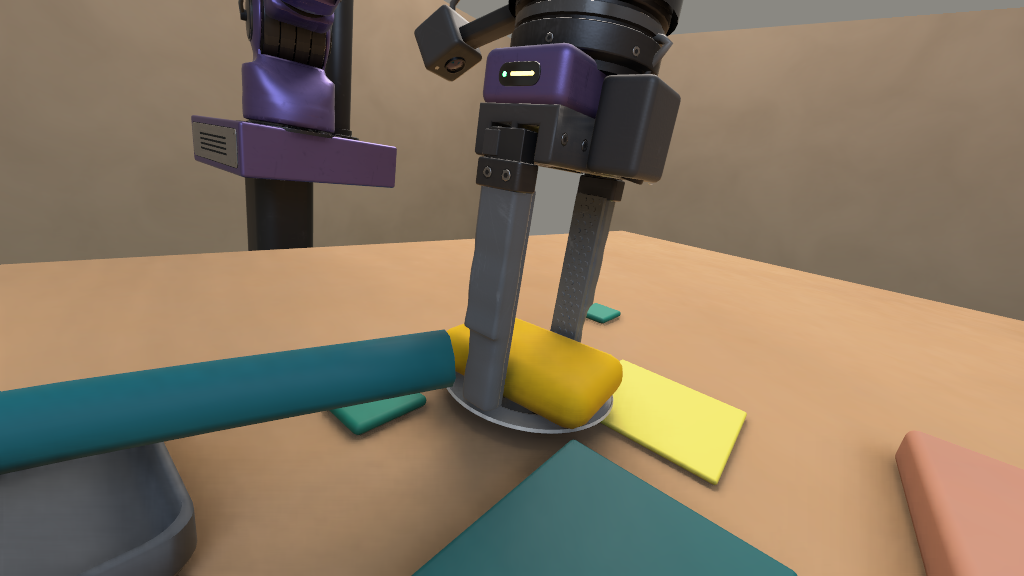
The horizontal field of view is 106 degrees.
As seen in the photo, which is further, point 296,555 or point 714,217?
point 714,217

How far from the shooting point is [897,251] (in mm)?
1911

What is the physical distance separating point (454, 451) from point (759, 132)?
263.9 cm

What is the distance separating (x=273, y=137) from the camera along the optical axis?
0.604 metres

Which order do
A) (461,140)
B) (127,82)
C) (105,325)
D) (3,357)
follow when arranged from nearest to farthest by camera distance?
1. (3,357)
2. (105,325)
3. (127,82)
4. (461,140)

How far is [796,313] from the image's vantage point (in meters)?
0.505

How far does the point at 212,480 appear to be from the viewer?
0.461ft

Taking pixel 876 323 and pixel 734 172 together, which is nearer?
pixel 876 323

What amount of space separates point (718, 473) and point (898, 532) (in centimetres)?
7.3

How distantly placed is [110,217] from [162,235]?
0.568 feet

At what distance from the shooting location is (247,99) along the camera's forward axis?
61.3cm

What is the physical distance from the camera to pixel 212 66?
1688 millimetres

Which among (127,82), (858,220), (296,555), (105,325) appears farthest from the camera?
(858,220)

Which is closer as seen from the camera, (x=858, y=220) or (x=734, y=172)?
(x=858, y=220)

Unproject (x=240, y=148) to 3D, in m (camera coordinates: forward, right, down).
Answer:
(0.578, -0.400, -0.206)

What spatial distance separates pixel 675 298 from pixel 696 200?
224.5 centimetres

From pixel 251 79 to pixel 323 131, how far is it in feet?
0.383

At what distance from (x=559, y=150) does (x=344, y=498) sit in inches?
5.83

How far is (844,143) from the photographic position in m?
1.978

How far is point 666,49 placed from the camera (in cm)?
14.7

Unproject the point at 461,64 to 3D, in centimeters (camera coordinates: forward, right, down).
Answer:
(20.7, -2.7, -11.8)

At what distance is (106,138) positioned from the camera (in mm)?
1513

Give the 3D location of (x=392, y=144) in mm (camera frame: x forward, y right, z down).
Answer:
(2446, -746, -896)
